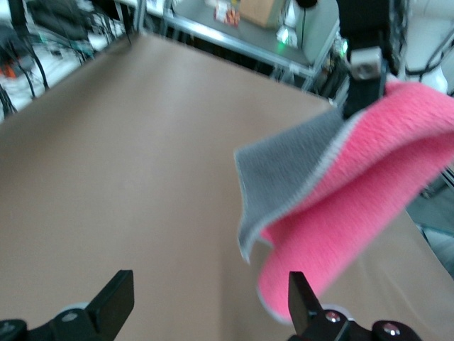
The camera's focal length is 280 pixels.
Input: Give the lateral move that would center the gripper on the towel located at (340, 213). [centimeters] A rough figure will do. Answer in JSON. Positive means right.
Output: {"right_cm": 11}
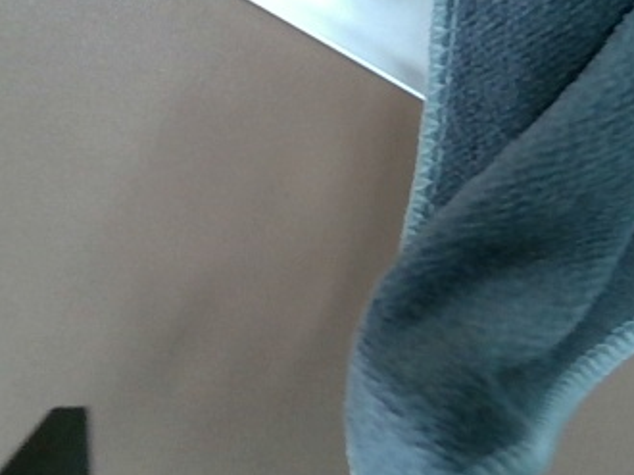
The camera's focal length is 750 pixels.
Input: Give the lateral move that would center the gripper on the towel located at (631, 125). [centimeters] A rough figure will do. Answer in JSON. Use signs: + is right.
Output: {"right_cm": 6}
